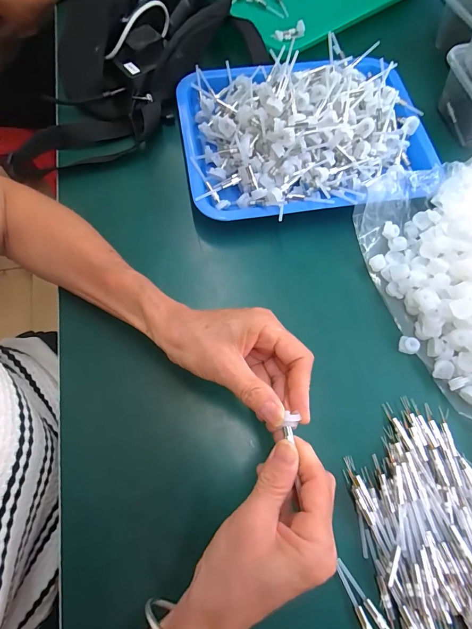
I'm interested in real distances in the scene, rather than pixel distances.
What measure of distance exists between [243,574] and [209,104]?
18.13 inches

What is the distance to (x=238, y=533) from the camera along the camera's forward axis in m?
0.206

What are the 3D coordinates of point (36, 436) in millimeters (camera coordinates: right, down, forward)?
(-159, 97, 280)

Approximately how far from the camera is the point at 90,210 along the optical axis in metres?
0.400

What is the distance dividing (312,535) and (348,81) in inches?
16.92

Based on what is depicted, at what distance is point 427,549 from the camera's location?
272 millimetres

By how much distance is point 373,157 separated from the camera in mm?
398

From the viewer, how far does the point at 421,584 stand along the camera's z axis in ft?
0.868

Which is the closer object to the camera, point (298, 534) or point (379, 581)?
point (298, 534)

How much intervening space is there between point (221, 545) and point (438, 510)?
19.1 cm

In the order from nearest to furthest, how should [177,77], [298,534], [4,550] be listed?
1. [298,534]
2. [4,550]
3. [177,77]

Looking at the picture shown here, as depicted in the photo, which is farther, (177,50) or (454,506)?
(177,50)

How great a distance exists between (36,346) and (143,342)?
215mm

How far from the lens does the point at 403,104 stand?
0.420m

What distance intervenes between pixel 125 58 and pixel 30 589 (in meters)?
0.563

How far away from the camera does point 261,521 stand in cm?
20.8

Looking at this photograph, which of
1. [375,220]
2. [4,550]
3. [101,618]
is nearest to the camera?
[4,550]

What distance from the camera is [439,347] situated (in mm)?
338

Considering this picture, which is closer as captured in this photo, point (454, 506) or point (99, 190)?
point (454, 506)

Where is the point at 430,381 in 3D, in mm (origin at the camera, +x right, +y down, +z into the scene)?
(189, 65, 340)

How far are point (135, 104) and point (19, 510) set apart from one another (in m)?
0.431

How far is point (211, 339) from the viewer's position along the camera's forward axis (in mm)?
250

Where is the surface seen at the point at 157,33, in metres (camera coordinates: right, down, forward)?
(-0.096, -0.342, 0.426)
